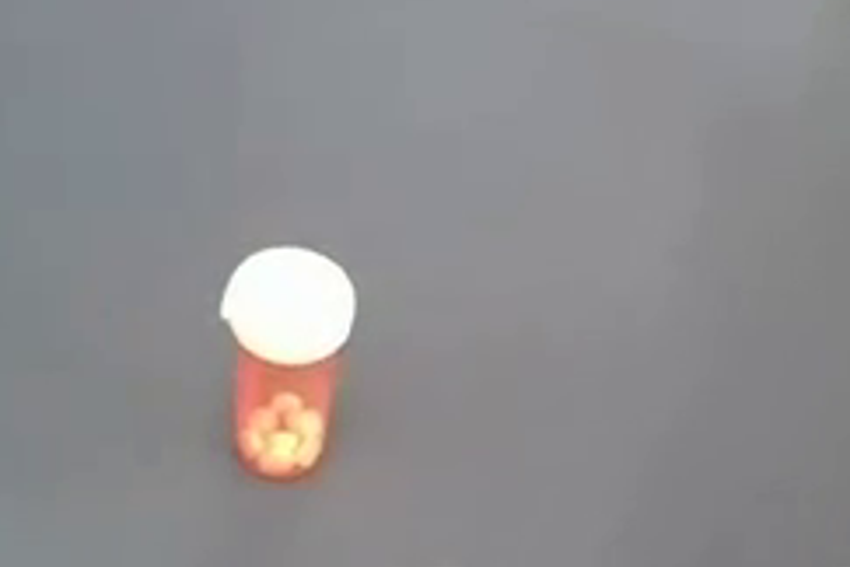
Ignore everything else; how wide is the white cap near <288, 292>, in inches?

That'd be about 1.0 in.

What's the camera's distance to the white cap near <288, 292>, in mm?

Somewhere near 244 mm.

